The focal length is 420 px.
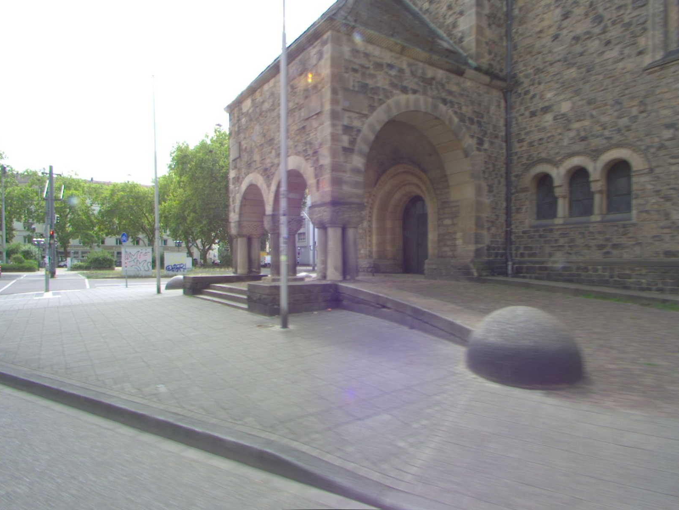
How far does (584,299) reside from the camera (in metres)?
10.0

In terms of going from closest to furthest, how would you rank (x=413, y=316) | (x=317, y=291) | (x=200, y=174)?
(x=413, y=316)
(x=317, y=291)
(x=200, y=174)

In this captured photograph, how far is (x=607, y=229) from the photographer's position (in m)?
11.6

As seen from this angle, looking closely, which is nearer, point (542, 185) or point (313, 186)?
point (313, 186)

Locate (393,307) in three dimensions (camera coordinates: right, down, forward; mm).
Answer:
(1041, 988, 8098)

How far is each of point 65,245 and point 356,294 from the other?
86.7 meters

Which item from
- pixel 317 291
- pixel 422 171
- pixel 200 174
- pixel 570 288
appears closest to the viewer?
pixel 317 291

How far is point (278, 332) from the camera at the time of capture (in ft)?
24.3

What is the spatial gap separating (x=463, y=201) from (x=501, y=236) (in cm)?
174

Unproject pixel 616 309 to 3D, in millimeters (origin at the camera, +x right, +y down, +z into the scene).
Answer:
(5753, 1092, 8761)

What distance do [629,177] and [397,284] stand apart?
6.90 metres

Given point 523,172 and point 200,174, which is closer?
point 523,172

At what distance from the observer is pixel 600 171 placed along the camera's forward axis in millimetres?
11804

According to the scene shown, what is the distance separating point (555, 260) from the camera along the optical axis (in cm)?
1276

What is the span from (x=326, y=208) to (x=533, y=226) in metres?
7.25

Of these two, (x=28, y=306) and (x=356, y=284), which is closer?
(x=356, y=284)

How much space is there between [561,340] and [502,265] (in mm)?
9638

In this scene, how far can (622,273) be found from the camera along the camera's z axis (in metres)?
11.2

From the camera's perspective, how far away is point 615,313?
27.3ft

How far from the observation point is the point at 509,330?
4.67 m

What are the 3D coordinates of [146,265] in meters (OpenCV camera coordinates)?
(-14.43, 0.74, 30.78)

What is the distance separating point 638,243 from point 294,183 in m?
9.41

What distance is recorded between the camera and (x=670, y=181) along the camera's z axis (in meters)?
10.5
